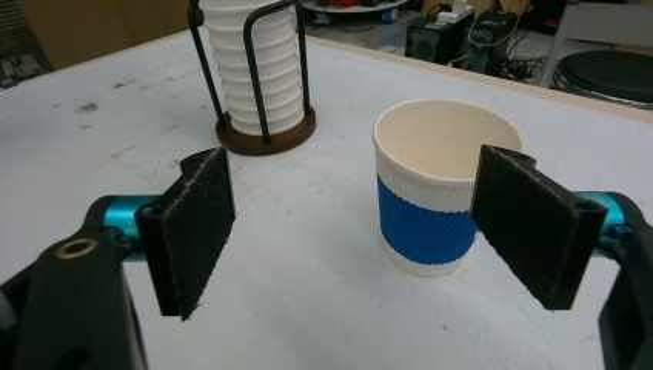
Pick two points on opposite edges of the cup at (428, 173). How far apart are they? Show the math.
Physical span: about 10.6 cm
Edges: (386, 254), (465, 104)
Apparent span = sqrt((465 - 386)^2 + (254 - 104)^2) = 170 px
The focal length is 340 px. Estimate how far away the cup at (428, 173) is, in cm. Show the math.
Distance from the camera = focal length * physical span / apparent span = 340 * 10.6 / 170 = 21.2 cm
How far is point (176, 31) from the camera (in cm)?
189.3
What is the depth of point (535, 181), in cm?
8.1
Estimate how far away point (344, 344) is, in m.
0.186
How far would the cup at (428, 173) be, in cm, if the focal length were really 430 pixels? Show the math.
Distance from the camera = focal length * physical span / apparent span = 430 * 10.6 / 170 = 26.8 cm
